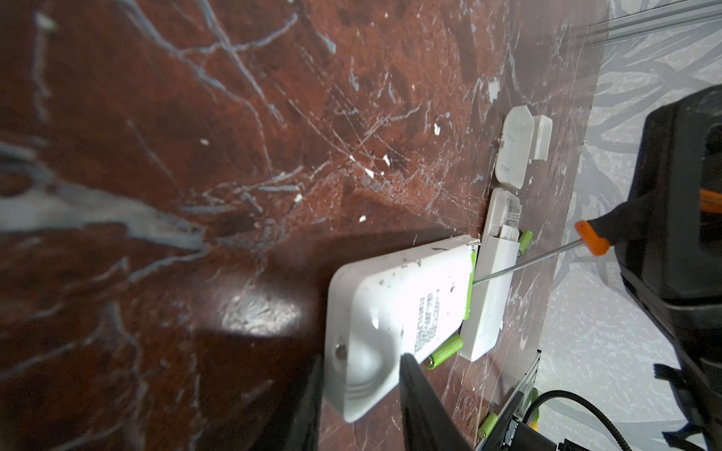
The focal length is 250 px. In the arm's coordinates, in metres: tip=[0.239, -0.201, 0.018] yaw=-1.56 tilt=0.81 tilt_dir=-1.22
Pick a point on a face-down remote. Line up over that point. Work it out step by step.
Face-down remote: at (398, 308)
Spot straight below the gripper: (357, 371)
Gap right in the picture ≈ 0.015 m
Gap up in the picture ≈ 0.021 m
Picture right, in the arm's axes = (cos(yaw), sin(yaw)) = (cos(-1.56), sin(-1.56)) = (0.011, -1.000)
Picture up, in the arm's axes = (-sin(yaw), cos(yaw)) = (1.000, 0.011)
Move = gap right × picture right + gap up × picture up = 0.015 × (0.011, -1.000) + 0.021 × (1.000, 0.011) = (0.021, -0.015) m
Target = tip + move = (0.239, -0.201) + (0.021, -0.015) = (0.260, -0.216) m
Distance to move = √(0.021² + (-0.015)²) = 0.026 m
Lined up already (within 0.02 m)? 0.026 ≥ 0.02, so no
